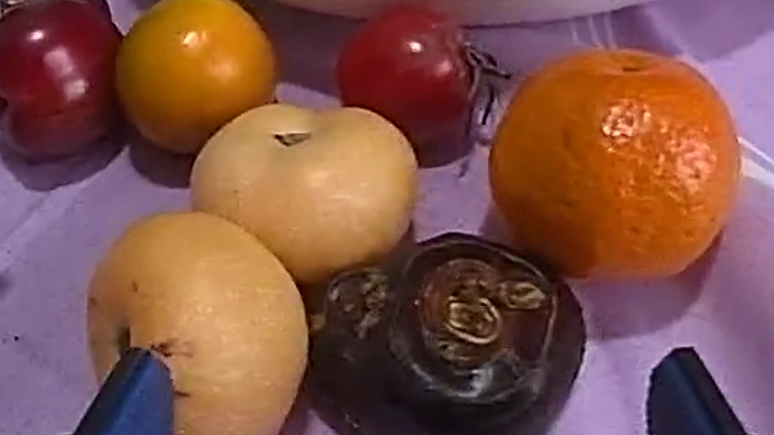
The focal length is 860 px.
Which way the pale yellow fruit at pixel column 191, row 291 moves to reach the tangerine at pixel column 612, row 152, left or right in the image: right.
If the robot picked up the dark wrinkled fruit at pixel column 447, row 354, it would carry it to the pale yellow fruit at pixel column 191, row 291 by moving it to the left in the frame.
Toward the pale yellow fruit at pixel column 191, row 291, the tangerine must move in the image in this vertical direction: down.
